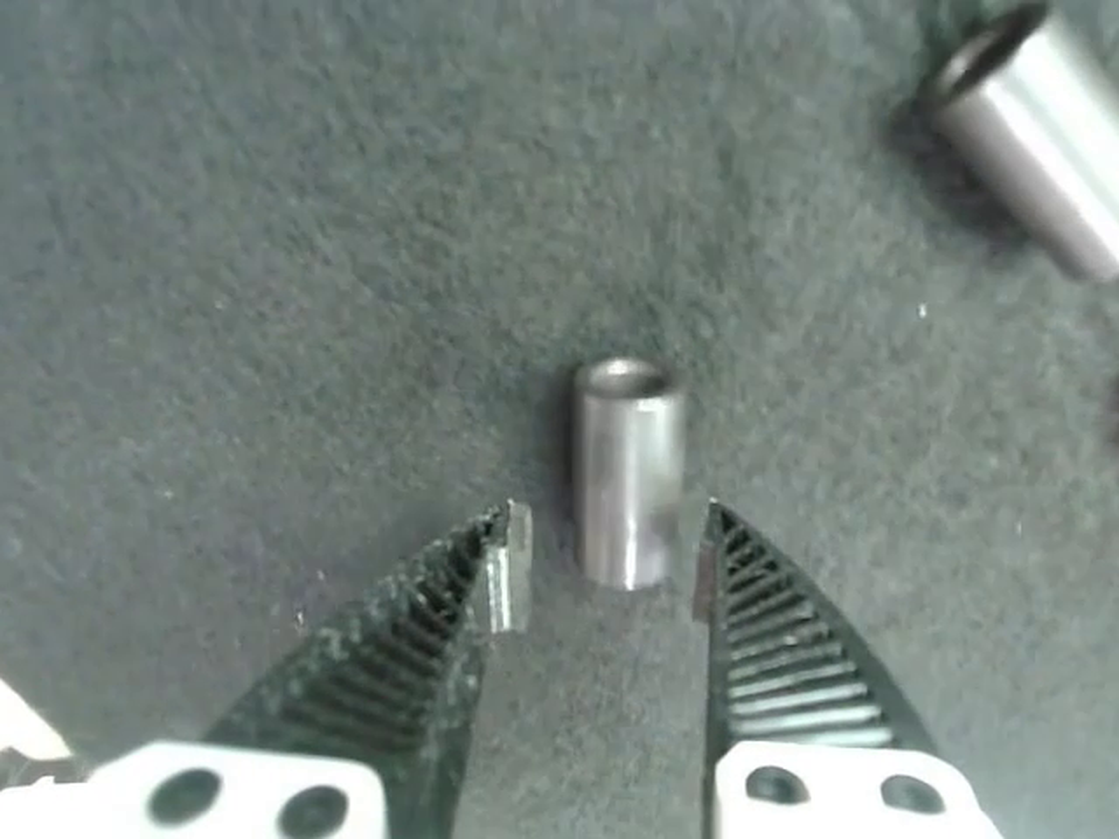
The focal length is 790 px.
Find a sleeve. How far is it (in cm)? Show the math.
Position in the image: (632, 462)
Edge pixels: (629, 359), (629, 589)
Size in the image = 589 - 359 = 230 px
Actual size ≈ 4.2 cm
Distance = focal length · actual size / size in the image = 790 · 4.2 / 230 = 14.4 cm
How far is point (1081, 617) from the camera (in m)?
0.161
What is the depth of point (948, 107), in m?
0.111
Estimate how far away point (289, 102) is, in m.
0.128
